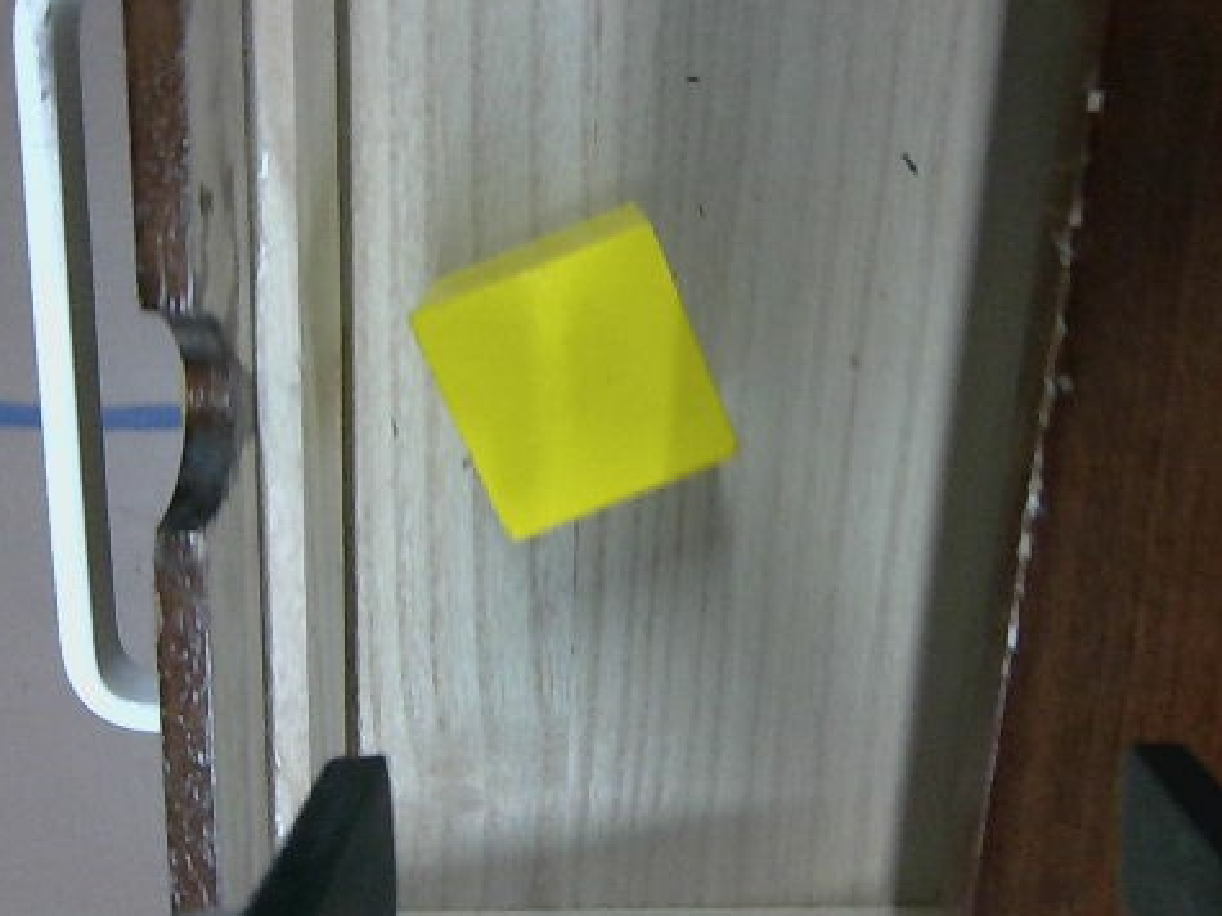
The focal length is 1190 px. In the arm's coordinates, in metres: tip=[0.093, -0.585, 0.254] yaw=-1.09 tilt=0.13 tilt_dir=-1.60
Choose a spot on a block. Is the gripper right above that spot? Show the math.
Block: pixel (559, 346)
Spot straight below the gripper: (648, 495)
Offset right in the image ≈ -0.021 m
Offset up in the image ≈ 0.046 m
Image right, in the arm's axes = (cos(yaw), sin(yaw)) = (cos(-1.09), sin(-1.09)) = (0.462, -0.887)
Image up, in the arm's axes = (-sin(yaw), cos(yaw)) = (0.887, 0.462)
Move = offset right × image right + offset up × image up = -0.021 × (0.462, -0.887) + 0.046 × (0.887, 0.462) = (0.031, 0.040) m
Goal = tip + move = (0.093, -0.585) + (0.031, 0.040) = (0.124, -0.545) m
Distance to move = √(0.031² + 0.040²) = 0.051 m
Lined up (within 0.02 m)? 0.051 ≥ 0.02, so no
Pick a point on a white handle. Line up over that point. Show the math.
White handle: pixel (114, 685)
Spot straight below the gripper: (648, 495)
Offset right in the image ≈ -0.119 m
Offset up in the image ≈ -0.029 m
Image right, in the arm's axes = (cos(yaw), sin(yaw)) = (cos(-1.09), sin(-1.09)) = (0.462, -0.887)
Image up, in the arm's axes = (-sin(yaw), cos(yaw)) = (0.887, 0.462)
Move = offset right × image right + offset up × image up = -0.119 × (0.462, -0.887) + (-0.029) × (0.887, 0.462) = (-0.081, 0.092) m
Goal = tip + move = (0.093, -0.585) + (-0.081, 0.092) = (0.012, -0.493) m
Distance to move = √((-0.081)² + 0.092²) = 0.123 m
Lined up before moving (within 0.02 m)? 0.123 ≥ 0.02, so no
